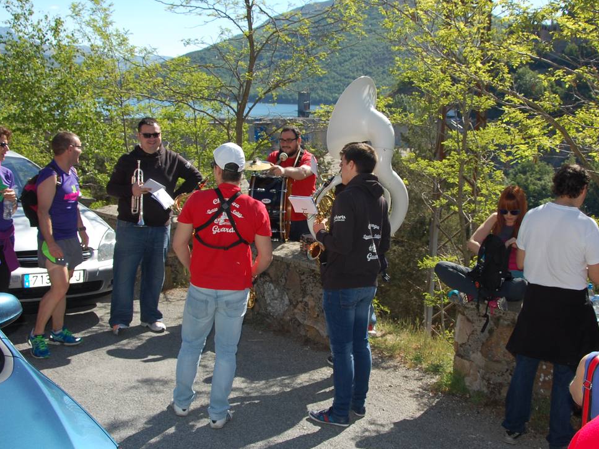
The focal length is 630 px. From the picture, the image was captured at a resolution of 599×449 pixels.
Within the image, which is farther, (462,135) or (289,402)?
(462,135)

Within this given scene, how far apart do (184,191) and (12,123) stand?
6.56 m

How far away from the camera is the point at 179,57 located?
989 centimetres

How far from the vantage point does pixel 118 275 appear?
20.3 feet

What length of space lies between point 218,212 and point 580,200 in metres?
2.29

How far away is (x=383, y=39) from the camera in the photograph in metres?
9.10

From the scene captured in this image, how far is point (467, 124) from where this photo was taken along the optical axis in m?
11.5

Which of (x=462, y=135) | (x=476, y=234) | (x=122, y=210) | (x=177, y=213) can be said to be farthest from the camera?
(x=462, y=135)

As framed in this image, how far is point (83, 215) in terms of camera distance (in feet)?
23.1

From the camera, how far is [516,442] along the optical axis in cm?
413

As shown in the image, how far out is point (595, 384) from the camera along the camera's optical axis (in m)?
2.34

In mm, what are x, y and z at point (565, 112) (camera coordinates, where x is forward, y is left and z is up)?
(6884, -2955, 1244)

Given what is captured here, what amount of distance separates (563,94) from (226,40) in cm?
488

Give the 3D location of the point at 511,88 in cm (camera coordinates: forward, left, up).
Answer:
(736, -250, 160)

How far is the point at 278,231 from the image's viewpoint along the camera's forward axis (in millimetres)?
6334

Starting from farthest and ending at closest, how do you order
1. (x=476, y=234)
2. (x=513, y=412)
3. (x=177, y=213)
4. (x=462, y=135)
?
(x=462, y=135)
(x=177, y=213)
(x=476, y=234)
(x=513, y=412)

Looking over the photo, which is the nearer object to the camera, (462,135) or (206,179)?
(206,179)

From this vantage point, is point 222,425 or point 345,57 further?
point 345,57

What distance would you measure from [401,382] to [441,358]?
534mm

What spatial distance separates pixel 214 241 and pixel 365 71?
17.9m

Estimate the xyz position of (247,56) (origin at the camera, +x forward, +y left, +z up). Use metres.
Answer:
(9.77, 0.80, 2.59)

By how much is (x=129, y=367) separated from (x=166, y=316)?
1.34m

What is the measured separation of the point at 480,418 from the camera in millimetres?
4457
